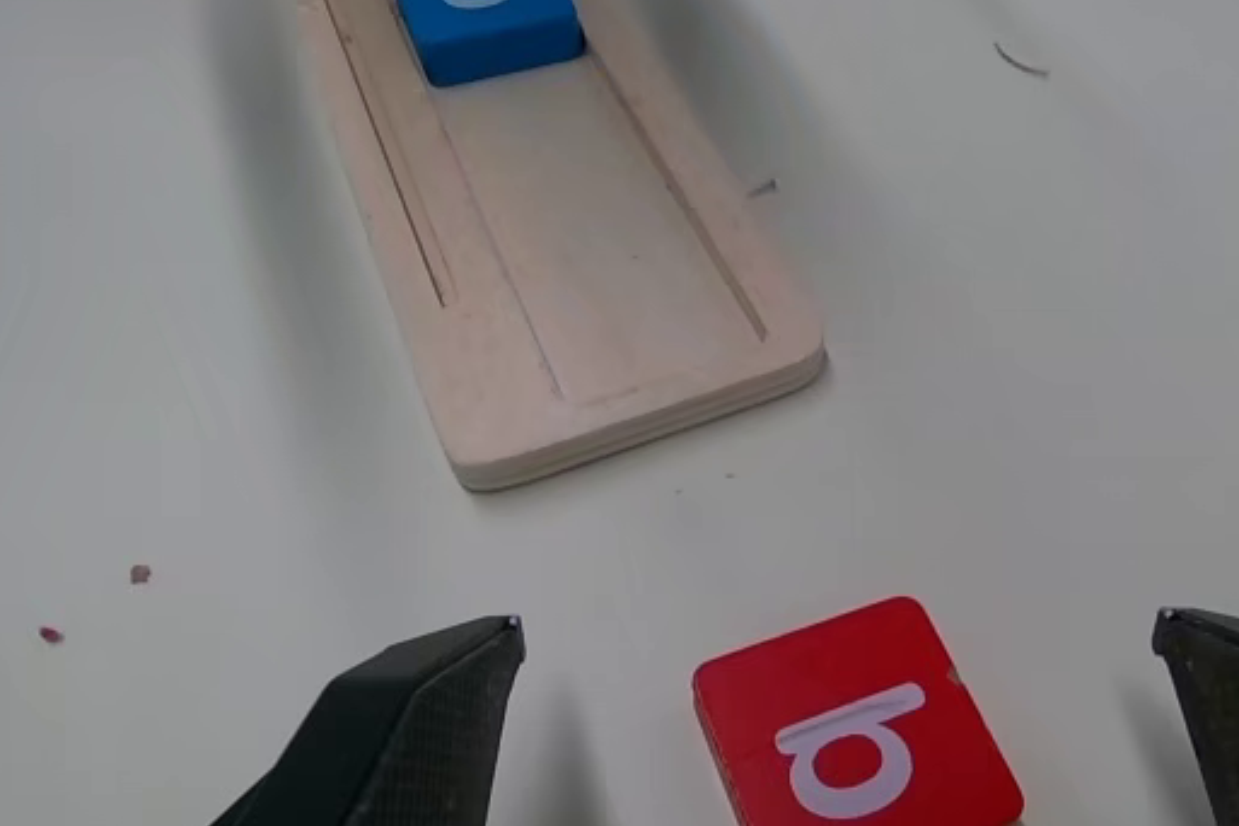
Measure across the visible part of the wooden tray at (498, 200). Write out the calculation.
Actual size ≈ 6.3 cm
Endpoints: (373, 243), (700, 131)
Apparent size = √((700 − 373)² + (243 − 131)²) = 346 px
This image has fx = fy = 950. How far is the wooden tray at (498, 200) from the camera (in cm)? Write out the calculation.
Distance = focal length × actual size ÷ apparent size = 950 × 6.3 ÷ 346 = 17.3 cm
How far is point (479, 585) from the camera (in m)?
0.137
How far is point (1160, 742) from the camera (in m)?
0.124
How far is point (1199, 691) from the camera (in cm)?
9.5
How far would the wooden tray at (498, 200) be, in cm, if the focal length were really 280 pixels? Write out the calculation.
Distance = focal length × actual size ÷ apparent size = 280 × 6.3 ÷ 346 = 5.1 cm
